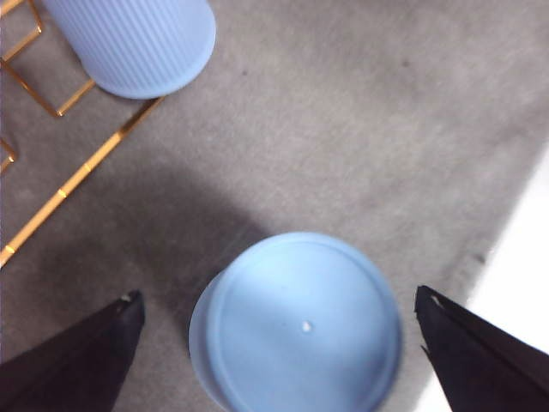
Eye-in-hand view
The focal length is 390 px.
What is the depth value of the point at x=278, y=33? Approximately 305 mm
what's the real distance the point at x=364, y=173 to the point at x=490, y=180 Approximately 96 mm
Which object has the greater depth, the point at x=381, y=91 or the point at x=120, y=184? The point at x=381, y=91
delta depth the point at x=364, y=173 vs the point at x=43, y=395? Approximately 198 mm
